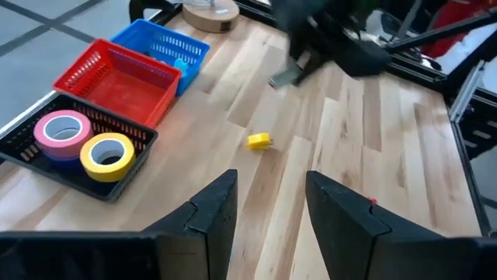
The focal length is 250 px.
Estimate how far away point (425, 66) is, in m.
0.709
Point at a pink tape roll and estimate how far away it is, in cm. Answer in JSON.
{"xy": [63, 132], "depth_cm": 32.9}
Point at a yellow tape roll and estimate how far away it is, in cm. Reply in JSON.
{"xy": [109, 147], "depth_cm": 32.9}
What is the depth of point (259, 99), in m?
0.511
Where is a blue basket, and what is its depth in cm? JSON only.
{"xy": [145, 37], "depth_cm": 50.3}
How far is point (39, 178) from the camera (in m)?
0.328
